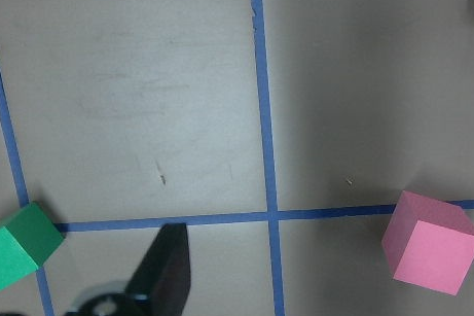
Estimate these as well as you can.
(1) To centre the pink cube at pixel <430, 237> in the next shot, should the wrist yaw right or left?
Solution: Right
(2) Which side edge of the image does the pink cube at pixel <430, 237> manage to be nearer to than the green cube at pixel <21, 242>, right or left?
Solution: Right
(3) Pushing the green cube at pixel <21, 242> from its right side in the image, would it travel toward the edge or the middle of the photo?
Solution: The edge
